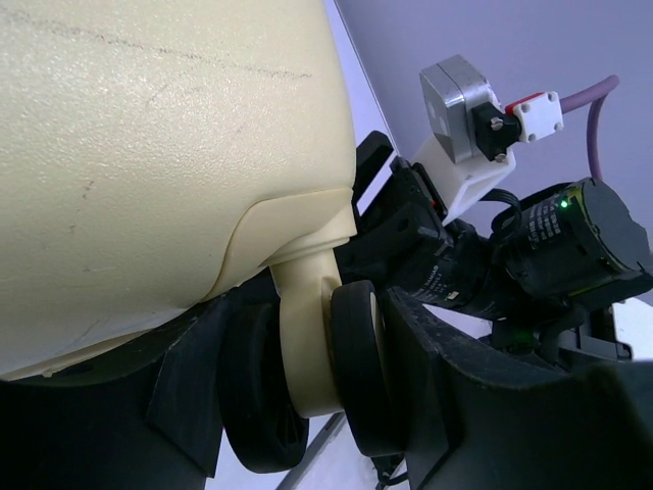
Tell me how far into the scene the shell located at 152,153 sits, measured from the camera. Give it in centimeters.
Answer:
approx. 7.6 cm
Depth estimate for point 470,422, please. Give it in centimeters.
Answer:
approx. 6.2 cm
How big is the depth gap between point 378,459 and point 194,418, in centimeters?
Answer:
approx. 34.2 cm
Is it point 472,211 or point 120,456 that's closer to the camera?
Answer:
point 120,456
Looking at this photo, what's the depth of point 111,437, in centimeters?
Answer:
approx. 6.1 cm
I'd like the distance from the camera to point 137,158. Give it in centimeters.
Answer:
approx. 7.4 cm
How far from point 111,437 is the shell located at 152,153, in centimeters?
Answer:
approx. 5.0 cm
